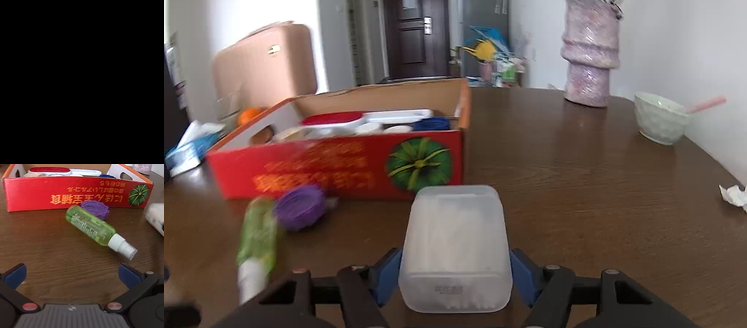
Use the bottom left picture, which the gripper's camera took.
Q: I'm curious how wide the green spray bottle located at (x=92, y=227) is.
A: 1.3 inches
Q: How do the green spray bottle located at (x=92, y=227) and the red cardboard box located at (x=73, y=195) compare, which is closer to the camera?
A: The green spray bottle
